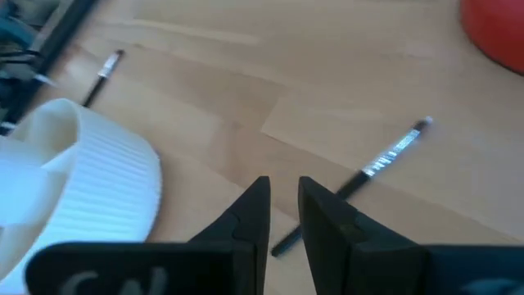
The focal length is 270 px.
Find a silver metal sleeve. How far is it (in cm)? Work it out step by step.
Position in the image: (385, 159)
Edges: (366, 173), (419, 132)
Apparent size = √((419 − 366)² + (173 − 132)²) = 67 px
Real size ≈ 4.5 cm
Distance from the camera = focal length × real size / apparent size = 270 × 4.5 / 67 = 18.1 cm
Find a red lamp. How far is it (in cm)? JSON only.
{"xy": [492, 16], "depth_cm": 16.3}
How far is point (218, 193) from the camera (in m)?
0.232
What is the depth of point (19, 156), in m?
0.189
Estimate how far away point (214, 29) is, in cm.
32.3
